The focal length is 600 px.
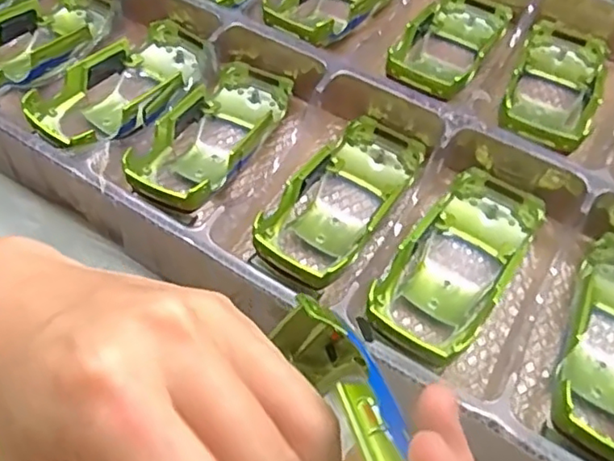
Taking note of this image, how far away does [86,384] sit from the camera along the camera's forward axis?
0.405 ft

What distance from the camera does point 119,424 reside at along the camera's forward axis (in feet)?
0.400

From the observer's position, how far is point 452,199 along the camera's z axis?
367 mm

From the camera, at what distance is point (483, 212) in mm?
369

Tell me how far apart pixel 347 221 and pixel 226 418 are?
0.239 m

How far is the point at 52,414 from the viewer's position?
0.419ft

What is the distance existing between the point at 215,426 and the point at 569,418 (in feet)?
0.626

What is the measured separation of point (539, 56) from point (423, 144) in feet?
0.434

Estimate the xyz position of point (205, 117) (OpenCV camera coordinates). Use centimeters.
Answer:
(-6.9, -7.6, 39.2)

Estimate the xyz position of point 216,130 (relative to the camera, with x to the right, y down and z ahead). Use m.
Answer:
(-0.062, -0.069, 0.401)

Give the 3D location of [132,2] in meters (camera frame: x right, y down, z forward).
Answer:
(-0.130, -0.169, 0.427)

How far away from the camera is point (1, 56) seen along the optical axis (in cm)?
40.6

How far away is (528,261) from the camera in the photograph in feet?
1.180

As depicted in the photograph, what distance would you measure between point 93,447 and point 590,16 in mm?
426

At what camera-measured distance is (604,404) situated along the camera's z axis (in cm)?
30.9

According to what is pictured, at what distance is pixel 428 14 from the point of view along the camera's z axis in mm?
419
